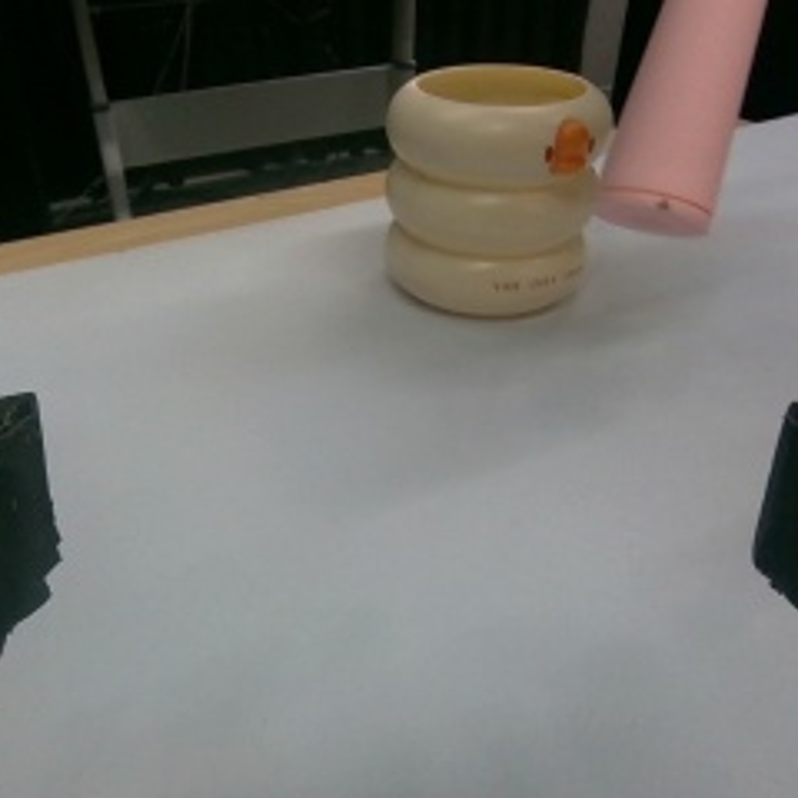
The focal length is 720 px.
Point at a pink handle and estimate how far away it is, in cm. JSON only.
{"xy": [669, 144], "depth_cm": 18.2}
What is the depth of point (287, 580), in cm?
23.0
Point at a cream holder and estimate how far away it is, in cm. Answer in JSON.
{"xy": [500, 124], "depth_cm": 30.1}
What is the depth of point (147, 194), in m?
1.987
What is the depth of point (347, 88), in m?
1.821
